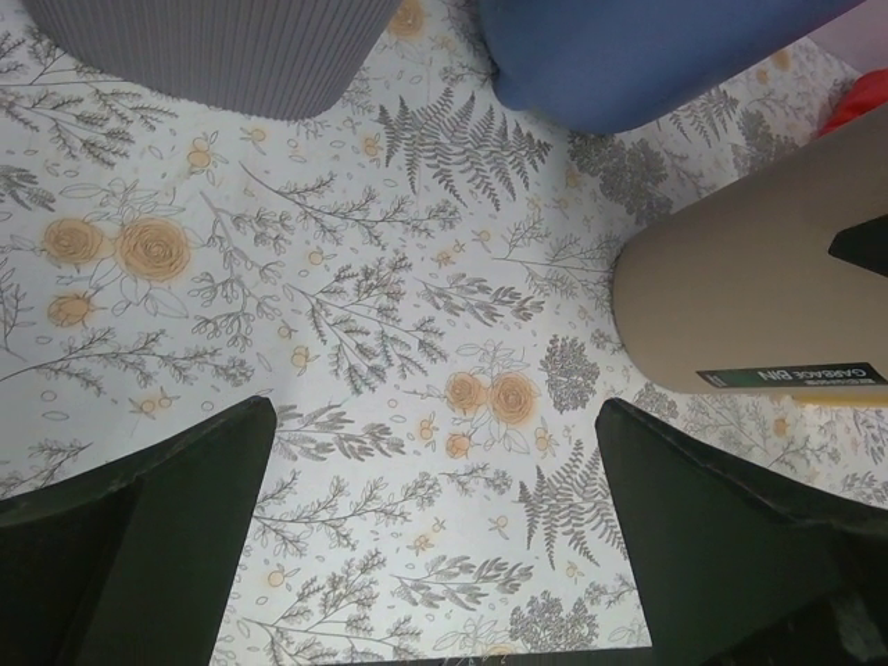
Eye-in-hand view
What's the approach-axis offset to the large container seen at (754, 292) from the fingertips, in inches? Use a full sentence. For the fingertips to be even with the large container seen at (754, 292), the arm must advance 6.2 inches.
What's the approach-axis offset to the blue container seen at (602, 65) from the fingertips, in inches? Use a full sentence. For the fingertips to be even with the blue container seen at (602, 65), the arm must advance 11.9 inches.
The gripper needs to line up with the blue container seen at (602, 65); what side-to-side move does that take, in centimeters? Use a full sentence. Relative to the jaws, the side-to-side position of the blue container seen at (602, 65) is 11.2 centimeters right.
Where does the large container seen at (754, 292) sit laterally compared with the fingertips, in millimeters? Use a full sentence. The off-center distance of the large container seen at (754, 292) from the gripper centerline is 198 millimeters right.
